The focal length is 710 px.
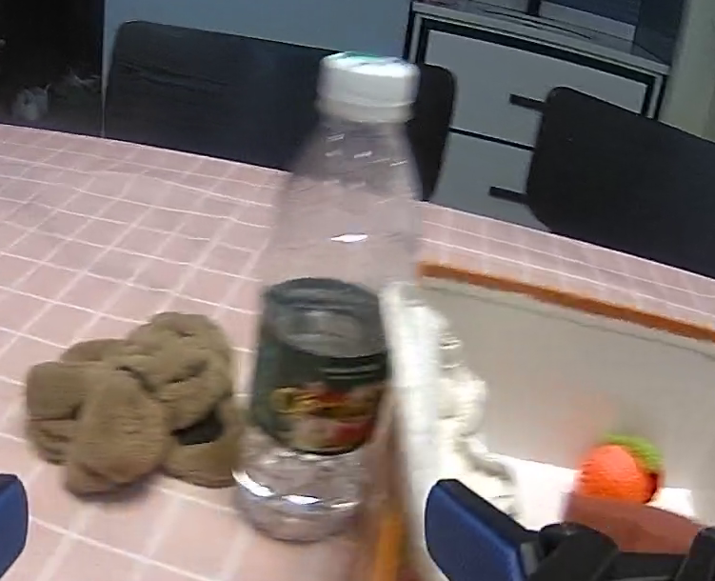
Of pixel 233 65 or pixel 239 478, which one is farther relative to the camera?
pixel 233 65

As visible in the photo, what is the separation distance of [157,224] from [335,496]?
35.7cm

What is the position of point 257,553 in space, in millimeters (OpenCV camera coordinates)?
(-44, 123, 317)

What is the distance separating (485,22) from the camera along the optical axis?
1.883 metres

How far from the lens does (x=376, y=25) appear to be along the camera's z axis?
186.1 cm

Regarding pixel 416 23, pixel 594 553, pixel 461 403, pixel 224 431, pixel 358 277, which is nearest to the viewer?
pixel 594 553

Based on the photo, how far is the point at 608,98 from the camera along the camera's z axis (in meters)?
1.916

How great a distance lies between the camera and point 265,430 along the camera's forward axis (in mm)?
298

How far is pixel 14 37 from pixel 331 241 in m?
3.038

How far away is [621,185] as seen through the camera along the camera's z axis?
77.2cm

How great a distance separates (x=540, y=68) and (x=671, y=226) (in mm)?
1292

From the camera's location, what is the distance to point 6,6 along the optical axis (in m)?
2.578

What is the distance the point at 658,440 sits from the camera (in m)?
0.389

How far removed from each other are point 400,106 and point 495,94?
1.847m

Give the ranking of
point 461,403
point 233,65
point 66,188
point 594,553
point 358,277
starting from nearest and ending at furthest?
point 594,553 < point 358,277 < point 461,403 < point 66,188 < point 233,65

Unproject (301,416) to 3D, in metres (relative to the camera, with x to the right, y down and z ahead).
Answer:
(-0.022, 0.051, 0.287)

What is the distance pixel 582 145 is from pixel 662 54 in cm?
144.7

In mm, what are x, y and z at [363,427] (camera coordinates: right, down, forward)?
(3, 56, 295)

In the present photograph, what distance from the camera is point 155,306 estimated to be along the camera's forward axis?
1.597ft

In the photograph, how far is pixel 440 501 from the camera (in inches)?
5.39

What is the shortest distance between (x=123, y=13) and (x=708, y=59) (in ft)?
5.510

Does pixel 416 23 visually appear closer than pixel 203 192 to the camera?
No

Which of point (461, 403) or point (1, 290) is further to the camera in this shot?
point (1, 290)
